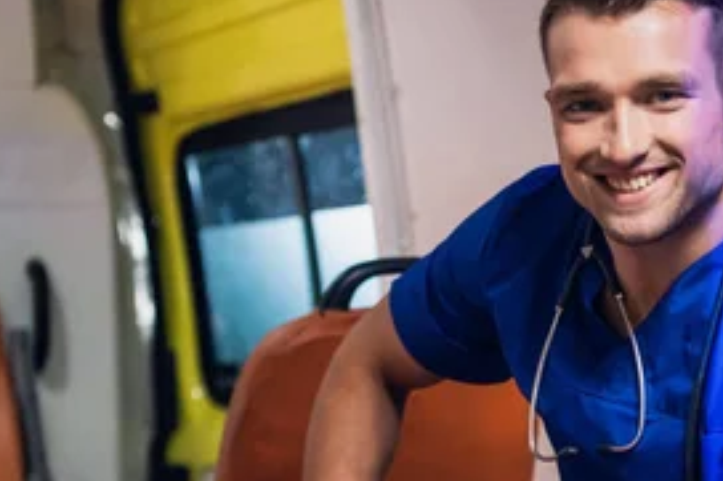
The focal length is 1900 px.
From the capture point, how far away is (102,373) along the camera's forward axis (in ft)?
17.1

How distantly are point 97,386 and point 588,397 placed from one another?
10.5 feet

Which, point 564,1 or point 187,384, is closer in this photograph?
point 564,1

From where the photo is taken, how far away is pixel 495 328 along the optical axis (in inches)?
97.4

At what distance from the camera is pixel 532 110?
326cm

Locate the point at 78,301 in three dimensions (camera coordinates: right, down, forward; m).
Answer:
(-0.77, 0.17, 5.17)

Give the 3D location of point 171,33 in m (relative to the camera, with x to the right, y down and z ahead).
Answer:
(-0.51, -0.56, 5.15)

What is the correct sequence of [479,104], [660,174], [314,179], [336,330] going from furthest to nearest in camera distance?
1. [314,179]
2. [479,104]
3. [336,330]
4. [660,174]

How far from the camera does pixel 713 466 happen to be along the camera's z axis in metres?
2.02

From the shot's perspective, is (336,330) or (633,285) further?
(336,330)

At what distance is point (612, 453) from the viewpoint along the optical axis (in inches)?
83.9

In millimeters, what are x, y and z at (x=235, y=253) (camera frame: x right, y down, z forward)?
(-341, 36, 5134)

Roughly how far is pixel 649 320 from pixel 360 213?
2377 mm

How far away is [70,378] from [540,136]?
89.7 inches

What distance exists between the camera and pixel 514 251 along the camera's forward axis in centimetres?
237

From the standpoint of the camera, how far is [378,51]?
144 inches

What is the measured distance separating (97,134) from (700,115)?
11.4 feet

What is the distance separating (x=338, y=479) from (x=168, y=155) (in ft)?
9.77

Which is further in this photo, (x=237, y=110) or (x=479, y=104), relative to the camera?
(x=237, y=110)

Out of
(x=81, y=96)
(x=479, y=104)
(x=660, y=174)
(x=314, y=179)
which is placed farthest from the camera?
(x=81, y=96)

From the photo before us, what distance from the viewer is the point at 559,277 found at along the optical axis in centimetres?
230

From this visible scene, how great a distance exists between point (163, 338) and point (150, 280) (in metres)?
0.17

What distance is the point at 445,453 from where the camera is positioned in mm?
2923
